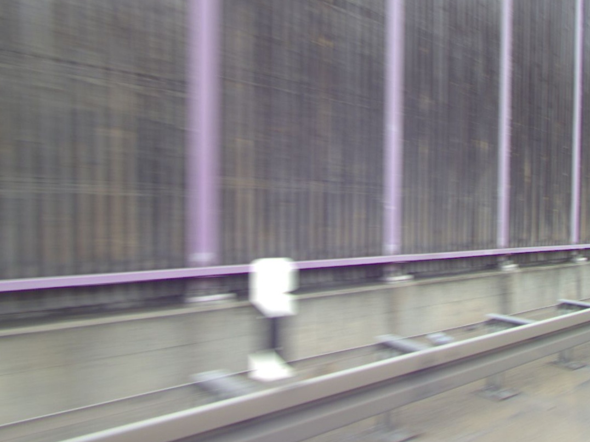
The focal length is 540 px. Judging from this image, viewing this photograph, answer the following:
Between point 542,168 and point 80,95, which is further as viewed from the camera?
point 542,168

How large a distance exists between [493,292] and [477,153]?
4.88 feet

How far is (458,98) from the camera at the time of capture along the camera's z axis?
5.69m

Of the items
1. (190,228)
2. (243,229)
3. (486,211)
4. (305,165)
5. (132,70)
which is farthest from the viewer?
(486,211)

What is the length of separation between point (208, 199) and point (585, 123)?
20.6ft

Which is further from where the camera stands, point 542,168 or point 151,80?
point 542,168

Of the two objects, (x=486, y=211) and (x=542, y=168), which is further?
(x=542, y=168)

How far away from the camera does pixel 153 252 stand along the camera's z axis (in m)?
3.59

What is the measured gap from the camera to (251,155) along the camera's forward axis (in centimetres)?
402

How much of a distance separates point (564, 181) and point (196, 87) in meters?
5.63

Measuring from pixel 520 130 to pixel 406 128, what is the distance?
2164 millimetres

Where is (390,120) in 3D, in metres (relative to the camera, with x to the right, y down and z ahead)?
(0.89, -0.90, 5.02)

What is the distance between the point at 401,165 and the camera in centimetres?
512

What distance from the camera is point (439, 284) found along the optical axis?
5291mm

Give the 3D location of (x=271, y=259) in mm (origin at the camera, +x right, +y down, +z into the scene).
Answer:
(-181, 290, 4238)

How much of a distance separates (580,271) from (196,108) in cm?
597

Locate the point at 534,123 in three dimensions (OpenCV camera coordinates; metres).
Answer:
(2.99, -1.17, 6.67)

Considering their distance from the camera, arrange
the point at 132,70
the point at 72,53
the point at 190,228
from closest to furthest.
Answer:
the point at 72,53 → the point at 132,70 → the point at 190,228

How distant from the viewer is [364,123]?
187 inches

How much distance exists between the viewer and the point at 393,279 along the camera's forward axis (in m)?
4.97

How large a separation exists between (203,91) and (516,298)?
14.4 ft

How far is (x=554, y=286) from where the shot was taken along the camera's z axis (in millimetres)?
6847

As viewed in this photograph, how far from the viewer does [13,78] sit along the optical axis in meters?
3.06
